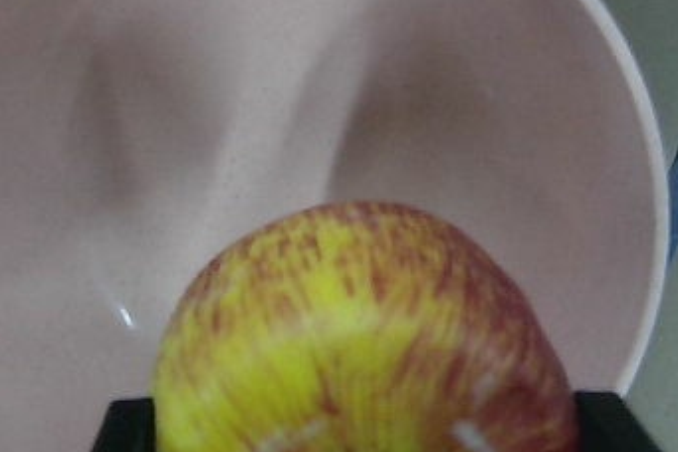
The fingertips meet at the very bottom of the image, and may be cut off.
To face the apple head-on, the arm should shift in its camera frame up.
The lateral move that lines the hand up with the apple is 0.002 meters to the left.
